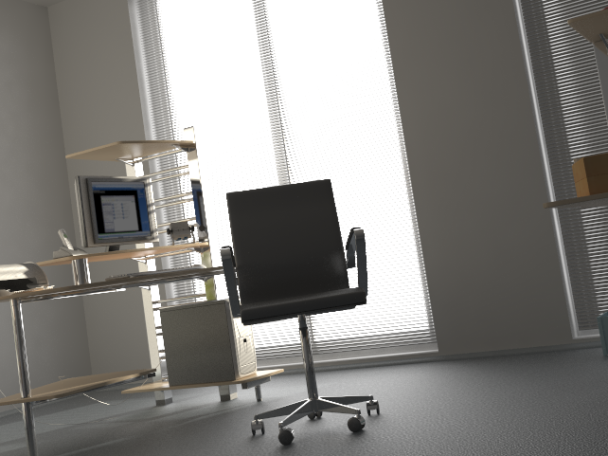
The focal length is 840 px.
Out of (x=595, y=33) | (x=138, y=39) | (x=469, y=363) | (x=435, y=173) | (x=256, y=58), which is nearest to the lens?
(x=595, y=33)

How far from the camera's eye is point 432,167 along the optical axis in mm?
5014

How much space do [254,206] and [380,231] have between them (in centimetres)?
176

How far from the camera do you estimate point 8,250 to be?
5.94m

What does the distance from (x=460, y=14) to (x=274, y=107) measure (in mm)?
1424

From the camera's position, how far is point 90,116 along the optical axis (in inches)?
252

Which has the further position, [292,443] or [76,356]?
[76,356]

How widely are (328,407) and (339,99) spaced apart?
8.62 ft

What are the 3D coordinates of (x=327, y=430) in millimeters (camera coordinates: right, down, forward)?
(94, 809, 3402)

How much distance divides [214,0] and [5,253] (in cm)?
229

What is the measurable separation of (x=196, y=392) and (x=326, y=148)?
178 centimetres

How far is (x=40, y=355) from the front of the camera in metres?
6.04

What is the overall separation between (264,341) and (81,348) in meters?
1.55

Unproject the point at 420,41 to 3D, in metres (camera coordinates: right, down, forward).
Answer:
(0.70, -1.13, 5.03)

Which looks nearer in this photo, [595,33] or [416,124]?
[595,33]

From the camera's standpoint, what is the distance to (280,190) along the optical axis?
3831 millimetres

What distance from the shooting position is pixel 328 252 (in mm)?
3718

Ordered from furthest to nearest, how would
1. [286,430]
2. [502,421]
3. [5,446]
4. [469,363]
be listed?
[469,363] > [5,446] > [286,430] > [502,421]

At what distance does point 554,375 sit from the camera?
3846mm

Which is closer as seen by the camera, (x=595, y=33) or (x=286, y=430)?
(x=286, y=430)

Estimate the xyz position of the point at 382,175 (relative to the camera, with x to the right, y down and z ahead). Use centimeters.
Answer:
(49, -33, 525)

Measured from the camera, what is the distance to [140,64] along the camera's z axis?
6200 mm

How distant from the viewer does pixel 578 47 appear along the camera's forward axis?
4.63 m
